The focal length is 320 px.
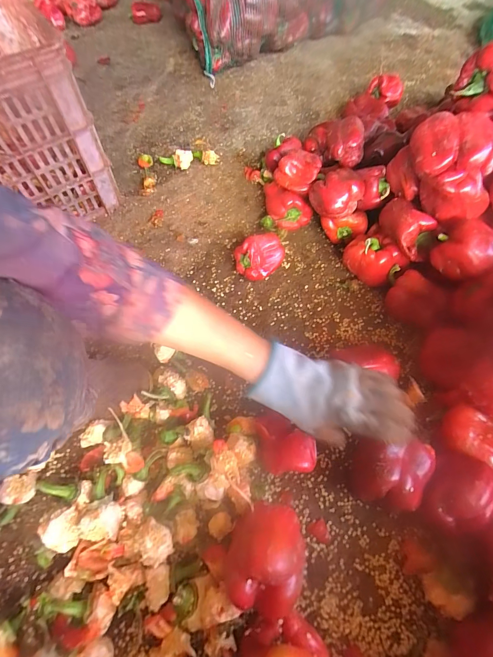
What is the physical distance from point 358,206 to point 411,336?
206 millimetres

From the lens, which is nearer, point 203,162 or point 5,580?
point 5,580

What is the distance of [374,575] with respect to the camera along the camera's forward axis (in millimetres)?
368

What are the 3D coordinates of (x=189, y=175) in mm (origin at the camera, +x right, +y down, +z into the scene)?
(-102, -274, 575)

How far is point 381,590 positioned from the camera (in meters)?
0.36

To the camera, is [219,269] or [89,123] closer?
[89,123]

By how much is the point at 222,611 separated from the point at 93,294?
0.36m

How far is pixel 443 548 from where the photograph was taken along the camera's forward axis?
1.178ft

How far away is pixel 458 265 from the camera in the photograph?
1.227ft

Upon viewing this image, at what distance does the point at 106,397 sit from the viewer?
1.450ft

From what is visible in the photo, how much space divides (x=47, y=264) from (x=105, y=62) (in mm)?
518

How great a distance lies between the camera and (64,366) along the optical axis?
6.34 inches

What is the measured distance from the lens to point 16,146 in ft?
1.23

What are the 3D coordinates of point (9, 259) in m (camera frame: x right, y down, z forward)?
(-0.119, -0.034, 0.160)

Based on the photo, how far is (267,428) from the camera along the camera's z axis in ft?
1.31

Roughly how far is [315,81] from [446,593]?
747mm

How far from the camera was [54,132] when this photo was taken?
37.8 centimetres

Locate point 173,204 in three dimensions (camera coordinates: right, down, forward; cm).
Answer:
(-13.0, -22.0, 56.7)

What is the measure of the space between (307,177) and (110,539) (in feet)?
1.73

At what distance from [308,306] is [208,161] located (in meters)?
0.31

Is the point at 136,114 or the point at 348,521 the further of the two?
the point at 136,114
